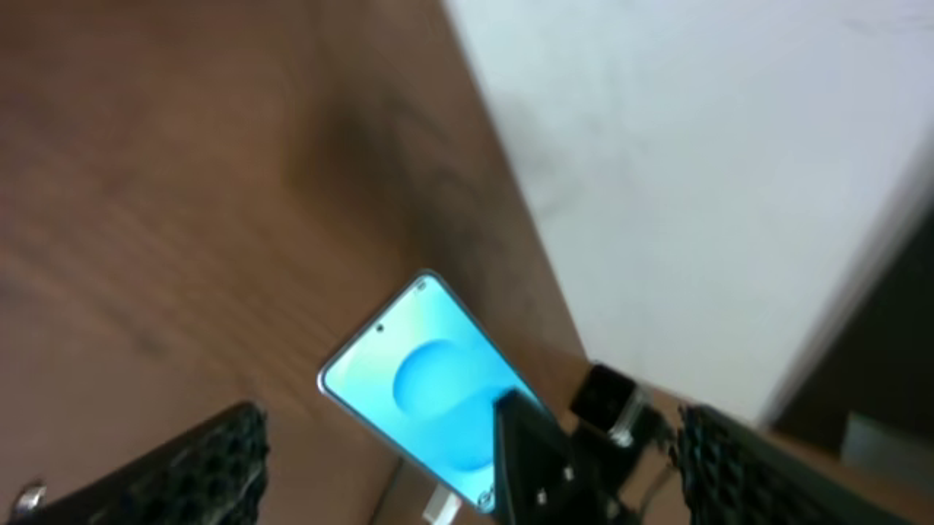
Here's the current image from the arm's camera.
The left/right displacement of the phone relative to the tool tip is 23 mm left.
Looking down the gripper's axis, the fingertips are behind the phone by 105 mm.
